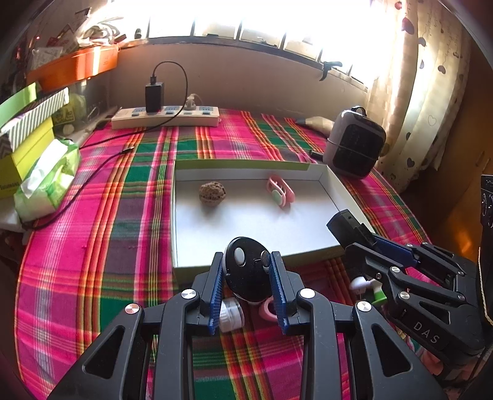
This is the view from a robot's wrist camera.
If the camera photo were rotated 360 degrees, which side of the power strip near (202, 115) would the pink clip near (281, 192) appear on: right or left?
right
If the photo is trimmed a little at a time from the top, which of the white button near (238, 253) or the pink clip near (281, 192) gets cut off first?
the pink clip
